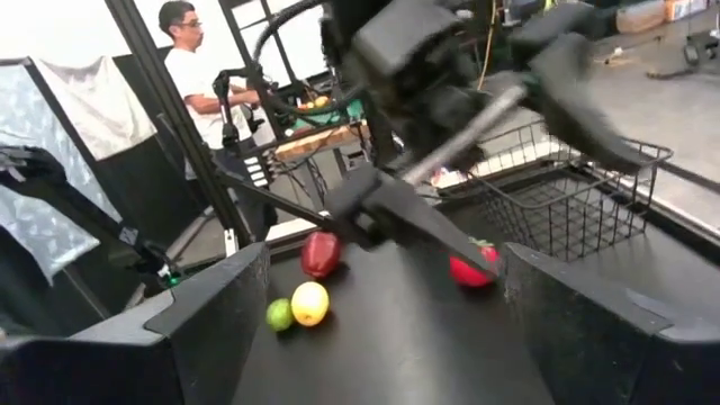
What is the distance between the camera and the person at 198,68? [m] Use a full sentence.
By my estimate, the person at 198,68 is 1.97m from the camera.
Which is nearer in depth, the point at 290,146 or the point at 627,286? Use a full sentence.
Between the point at 627,286 and the point at 290,146, the nearer to the camera turns out to be the point at 627,286.
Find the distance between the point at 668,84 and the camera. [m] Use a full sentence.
The estimated depth of the point at 668,84 from the camera is 2.94m.
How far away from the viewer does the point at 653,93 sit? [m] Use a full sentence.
Measured from the camera, the point at 653,93 is 2.88m away.
